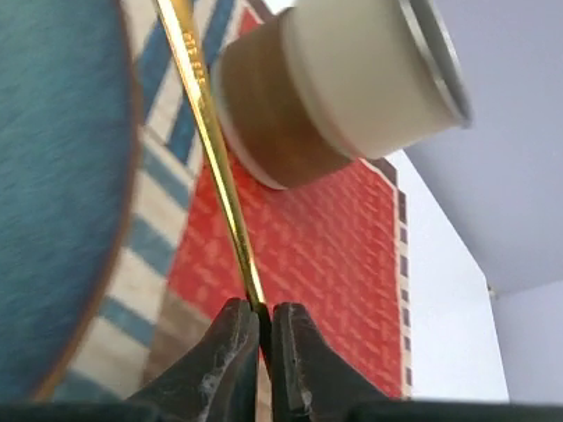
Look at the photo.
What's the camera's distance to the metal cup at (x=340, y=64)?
Roughly 19.0 centimeters.
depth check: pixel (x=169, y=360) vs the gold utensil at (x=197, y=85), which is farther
Pixel (x=169, y=360).
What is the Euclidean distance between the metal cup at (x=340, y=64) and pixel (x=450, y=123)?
Roughly 4.5 centimeters.
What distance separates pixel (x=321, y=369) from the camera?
Roughly 9.4 centimeters.
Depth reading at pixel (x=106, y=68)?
Roughly 12.9 centimeters.
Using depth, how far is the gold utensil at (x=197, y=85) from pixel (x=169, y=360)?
Roughly 7.8 centimeters.
